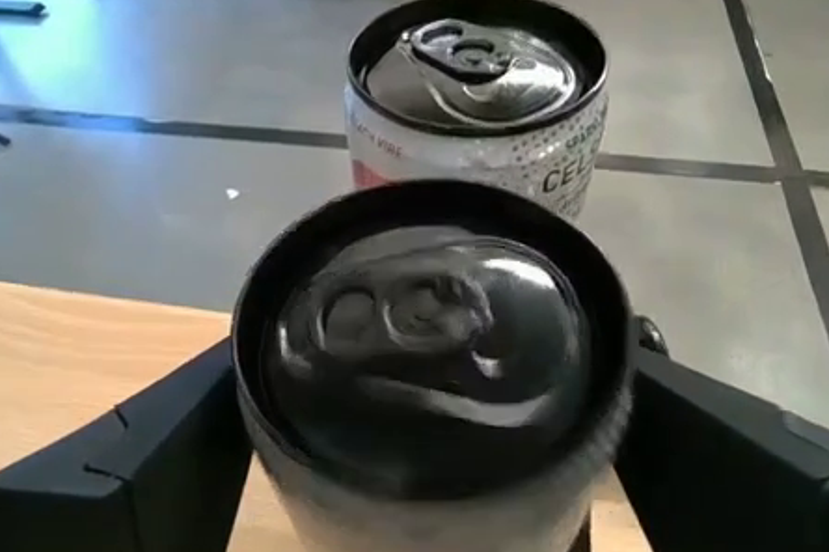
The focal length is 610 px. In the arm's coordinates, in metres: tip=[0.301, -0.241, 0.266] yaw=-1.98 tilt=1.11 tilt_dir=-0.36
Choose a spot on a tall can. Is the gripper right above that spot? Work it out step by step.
Tall can: at (468, 114)
Spot straight below the gripper: (441, 355)
Error right in the picture ≈ 0.008 m
Error up in the picture ≈ 0.033 m
Picture right, in the arm's axes = (cos(yaw), sin(yaw)) = (cos(-1.98), sin(-1.98)) = (-0.398, -0.917)
Picture up, in the arm's axes = (-sin(yaw), cos(yaw)) = (0.917, -0.398)
Move = error right · picture right + error up · picture up = 0.008 · (-0.398, -0.917) + 0.033 · (0.917, -0.398) = (0.027, -0.020) m
Target = tip + move = (0.301, -0.241) + (0.027, -0.020) = (0.328, -0.261) m
Distance to move = √(0.027² + (-0.020)²) = 0.034 m
Lined up (within 0.02 m)? 0.034 ≥ 0.02, so no
